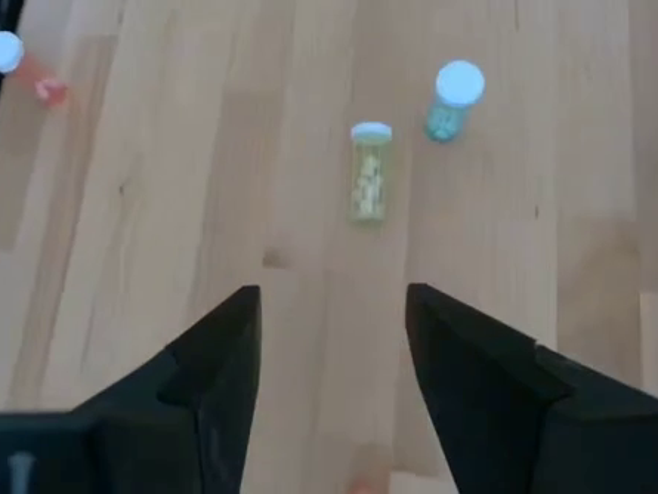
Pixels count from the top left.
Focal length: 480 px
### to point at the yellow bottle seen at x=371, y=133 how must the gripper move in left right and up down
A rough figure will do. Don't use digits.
Right by four centimetres, up by zero centimetres

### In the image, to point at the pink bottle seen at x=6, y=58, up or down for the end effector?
Up

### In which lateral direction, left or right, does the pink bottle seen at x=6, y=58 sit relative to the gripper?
Left

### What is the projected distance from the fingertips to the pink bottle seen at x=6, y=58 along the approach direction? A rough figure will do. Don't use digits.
Twenty-four centimetres

